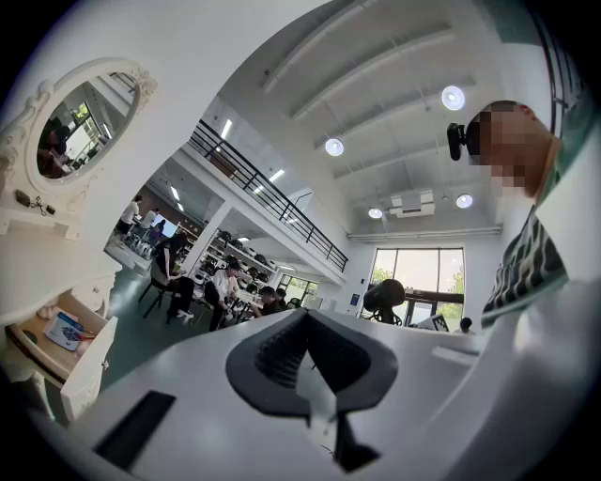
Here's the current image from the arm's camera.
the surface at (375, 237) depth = 19 feet.
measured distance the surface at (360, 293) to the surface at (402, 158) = 17 feet.
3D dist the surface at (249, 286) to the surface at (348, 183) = 17 feet.
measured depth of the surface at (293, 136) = 15 feet.
